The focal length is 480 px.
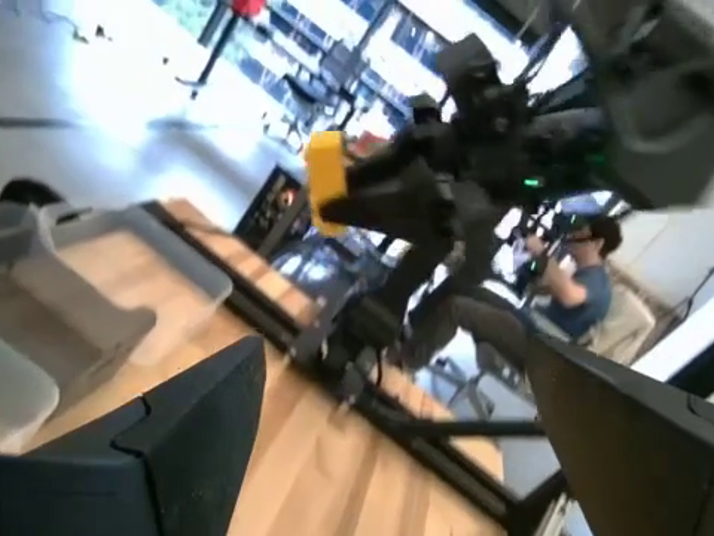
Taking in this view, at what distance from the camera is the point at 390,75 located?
14.572 feet

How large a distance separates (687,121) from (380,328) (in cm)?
48.3

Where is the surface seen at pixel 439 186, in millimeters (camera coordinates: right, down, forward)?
(52, -51, 306)

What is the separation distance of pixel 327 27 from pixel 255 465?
15.122 feet

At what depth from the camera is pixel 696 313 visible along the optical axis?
4281 mm

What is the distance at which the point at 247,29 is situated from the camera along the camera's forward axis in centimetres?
450.8

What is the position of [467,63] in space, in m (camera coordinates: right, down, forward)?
(0.063, -0.116, 0.274)

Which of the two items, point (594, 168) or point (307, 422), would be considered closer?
point (594, 168)

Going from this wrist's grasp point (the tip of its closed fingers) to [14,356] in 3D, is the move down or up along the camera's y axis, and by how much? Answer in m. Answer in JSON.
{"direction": "down", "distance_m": 0.047}

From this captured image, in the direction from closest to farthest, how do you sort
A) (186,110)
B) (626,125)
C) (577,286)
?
1. (626,125)
2. (577,286)
3. (186,110)

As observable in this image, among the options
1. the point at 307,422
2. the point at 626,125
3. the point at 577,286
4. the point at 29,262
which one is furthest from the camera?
the point at 577,286

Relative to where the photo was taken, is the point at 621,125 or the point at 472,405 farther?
the point at 472,405

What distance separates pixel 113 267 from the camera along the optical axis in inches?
24.57

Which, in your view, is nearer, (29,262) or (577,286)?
(29,262)

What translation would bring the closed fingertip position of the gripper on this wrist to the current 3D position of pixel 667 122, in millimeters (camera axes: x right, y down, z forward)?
(143, -92, 127)

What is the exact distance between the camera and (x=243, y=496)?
0.483 m

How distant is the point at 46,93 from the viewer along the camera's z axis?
270.3 cm

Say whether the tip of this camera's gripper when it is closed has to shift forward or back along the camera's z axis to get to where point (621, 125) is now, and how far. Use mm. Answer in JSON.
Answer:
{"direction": "forward", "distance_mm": 129}

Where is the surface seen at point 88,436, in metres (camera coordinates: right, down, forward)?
(-0.034, 0.022, 0.061)

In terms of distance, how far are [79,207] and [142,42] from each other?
4.549m

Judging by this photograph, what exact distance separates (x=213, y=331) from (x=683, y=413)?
2.101 ft

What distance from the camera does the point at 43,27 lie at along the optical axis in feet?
11.162

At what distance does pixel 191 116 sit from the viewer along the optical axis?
12.538 ft

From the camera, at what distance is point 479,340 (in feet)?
7.829

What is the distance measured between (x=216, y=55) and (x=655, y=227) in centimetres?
435.7

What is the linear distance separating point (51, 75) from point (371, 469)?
3.279 m

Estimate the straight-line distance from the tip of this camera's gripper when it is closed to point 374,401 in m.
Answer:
0.634
